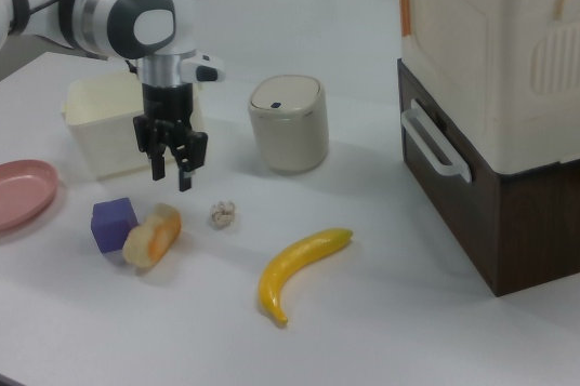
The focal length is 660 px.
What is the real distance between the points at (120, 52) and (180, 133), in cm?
18.1
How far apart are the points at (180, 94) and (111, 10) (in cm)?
18.3
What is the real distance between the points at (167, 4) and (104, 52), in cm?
10.4
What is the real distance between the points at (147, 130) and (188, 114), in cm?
10.0
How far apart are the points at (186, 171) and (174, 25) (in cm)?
22.9
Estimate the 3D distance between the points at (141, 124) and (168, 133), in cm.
7.5
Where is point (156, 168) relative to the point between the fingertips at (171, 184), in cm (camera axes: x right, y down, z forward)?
-2.5, -2.6, 0.2
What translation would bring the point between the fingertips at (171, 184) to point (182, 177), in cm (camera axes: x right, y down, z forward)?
2.4, -1.3, -3.4
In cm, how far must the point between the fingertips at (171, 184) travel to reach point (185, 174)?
5.2
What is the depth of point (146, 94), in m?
0.97
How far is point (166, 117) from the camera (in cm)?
97.0
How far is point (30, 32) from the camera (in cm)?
85.8
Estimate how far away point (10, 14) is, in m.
0.69
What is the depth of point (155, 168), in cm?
105.1
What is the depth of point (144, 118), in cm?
103.8
